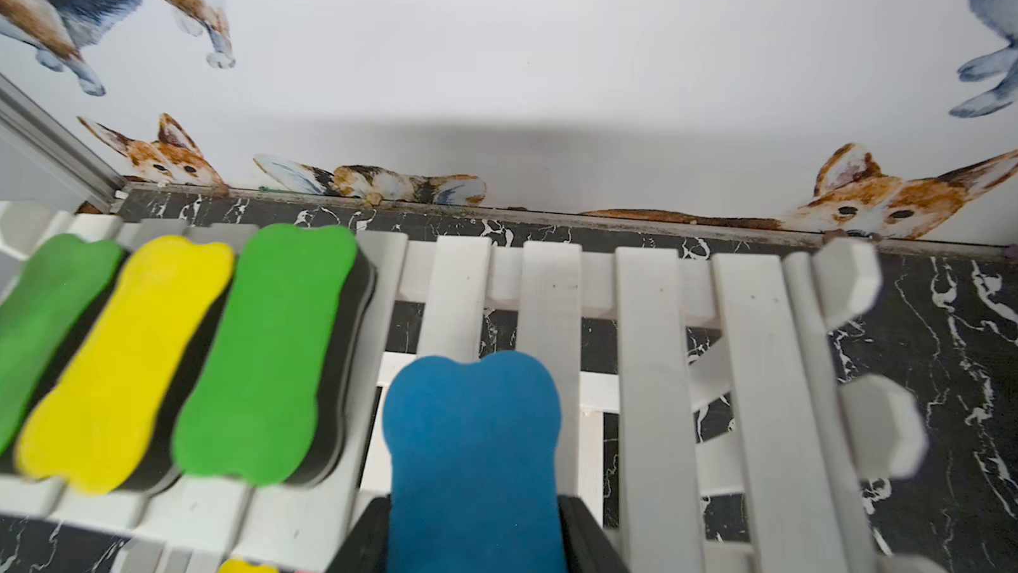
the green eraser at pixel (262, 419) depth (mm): 112
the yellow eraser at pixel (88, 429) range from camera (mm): 115
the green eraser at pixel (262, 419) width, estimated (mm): 40
